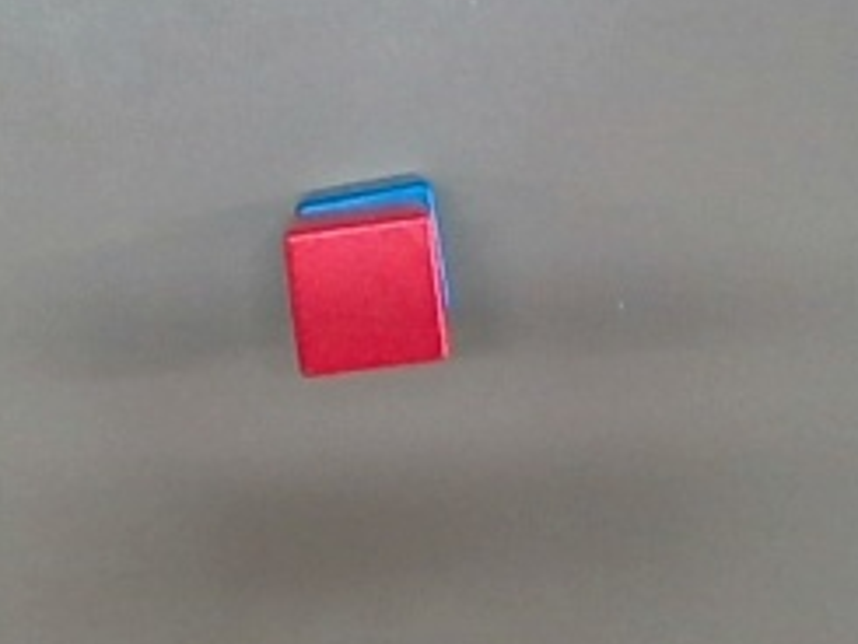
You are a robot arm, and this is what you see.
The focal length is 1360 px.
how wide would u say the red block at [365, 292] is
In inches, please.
Roughly 2 inches.
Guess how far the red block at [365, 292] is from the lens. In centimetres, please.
It's roughly 45 centimetres from the lens.
